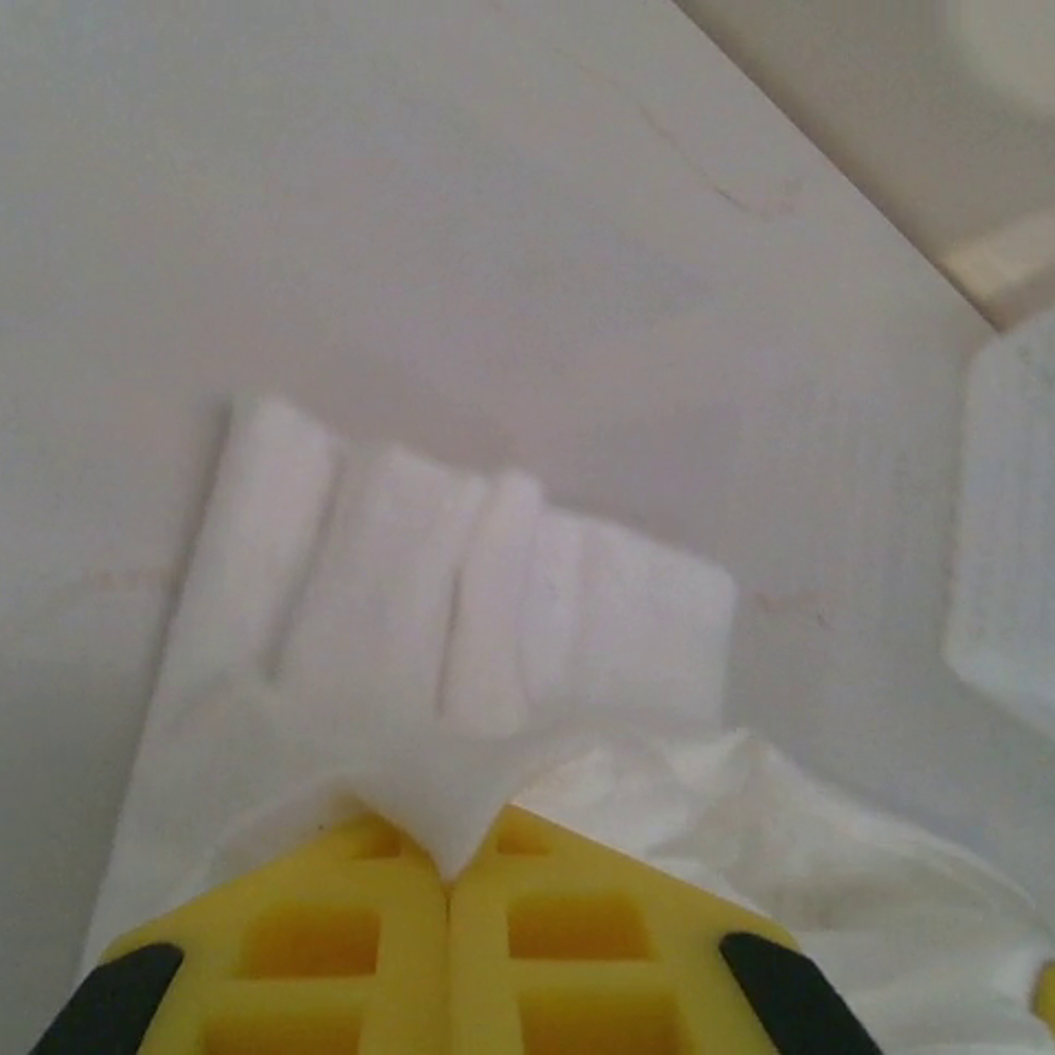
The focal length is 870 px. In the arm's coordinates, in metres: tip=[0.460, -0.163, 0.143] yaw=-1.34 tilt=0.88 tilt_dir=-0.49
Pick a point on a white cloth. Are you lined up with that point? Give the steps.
White cloth: pixel (416, 642)
Spot straight below the gripper: (104, 761)
Error right in the picture ≈ 0.080 m
Error up in the picture ≈ 0.026 m
Picture right, in the arm's axes = (cos(yaw), sin(yaw)) = (cos(-1.34), sin(-1.34)) = (0.229, -0.973)
Picture up, in the arm's axes = (-sin(yaw), cos(yaw)) = (0.973, 0.229)
Move = error right · picture right + error up · picture up = 0.080 · (0.229, -0.973) + 0.026 · (0.973, 0.229) = (0.044, -0.072) m
New position = tip + move = (0.460, -0.163) + (0.044, -0.072) = (0.504, -0.235) m
Distance to move = √(0.044² + (-0.072)²) = 0.084 m
Lined up (within 0.02 m)? 0.084 ≥ 0.02, so no
